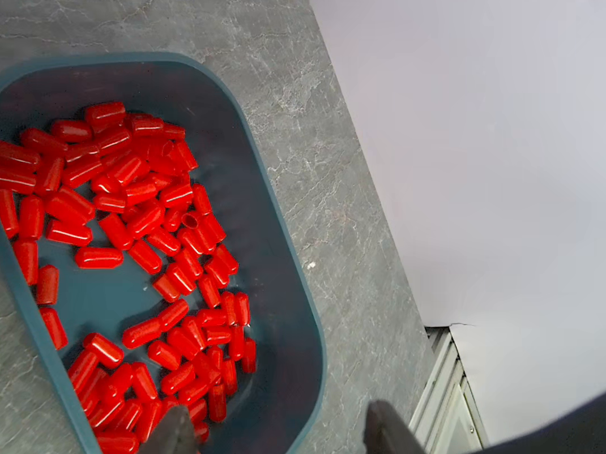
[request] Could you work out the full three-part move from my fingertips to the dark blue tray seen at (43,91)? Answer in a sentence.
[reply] For the tool tip to get to the dark blue tray, move it 11.6 centimeters to the left, 5.1 centimeters up and 13.6 centimeters forward.
